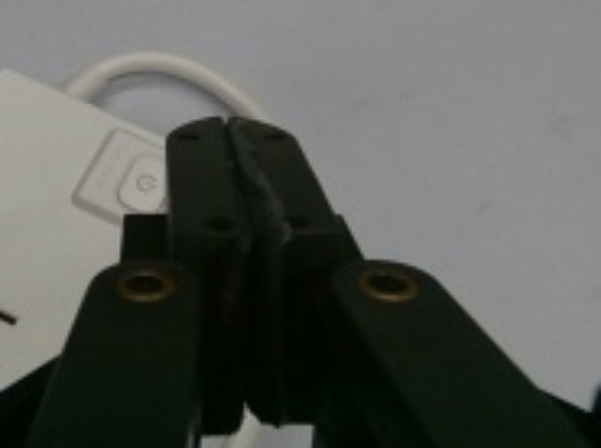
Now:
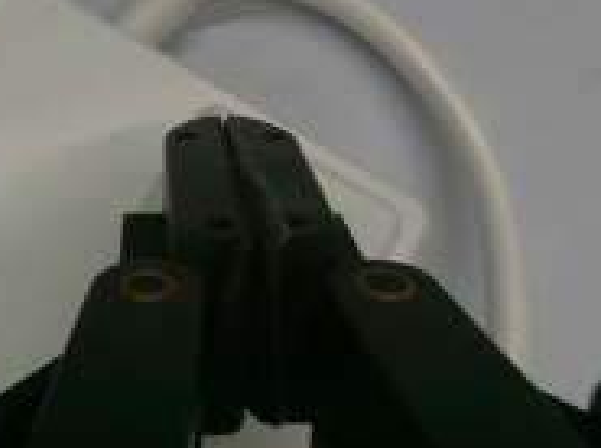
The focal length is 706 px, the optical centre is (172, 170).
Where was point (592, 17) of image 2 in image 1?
[355, 69]
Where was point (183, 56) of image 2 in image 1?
[103, 111]
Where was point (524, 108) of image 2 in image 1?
[315, 125]
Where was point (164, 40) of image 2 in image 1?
[90, 101]
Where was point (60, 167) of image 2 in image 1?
[33, 167]
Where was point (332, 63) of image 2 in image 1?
[195, 108]
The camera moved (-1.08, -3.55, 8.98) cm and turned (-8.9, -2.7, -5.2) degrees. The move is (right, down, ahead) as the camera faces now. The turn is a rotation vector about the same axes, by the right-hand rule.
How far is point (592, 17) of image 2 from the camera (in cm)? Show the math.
Same point in image 1: (355, 69)
Lens distortion: small
With the camera's turn undone = (355, 69) rotated by (8.9, 2.7, 5.2) degrees = (412, -29)
Parallax in x = 412 - 592 = -180 px
Pixels from centre = 412 - 172 = 240 px
Depth = (focal length × move right - pixels from centre × move ahead) / parallax = (706 × (-1.08) - 240 × 8.98) / (-180) = (-762.48 - 2155.2) / (-180) = -2917.68 / (-180) = 16.2 cm
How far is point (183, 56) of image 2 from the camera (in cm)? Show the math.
Same point in image 1: (103, 111)
Lens distortion: small
With the camera's turn undone = (103, 111) rotated by (8.9, 2.7, 5.2) degrees = (146, -6)
Parallax in y = -6 - 56 = -62 px
Pixels from centre = -6 - 170 = -176 px
Depth = (focal length × move down - pixels from centre × move ahead) / parallax = (706 × (-3.55) - (-176) × 8.98) / (-62) = (-2506.3 - (-1580.48)) / (-62) = -925.82 / (-62) = 14.9 cm
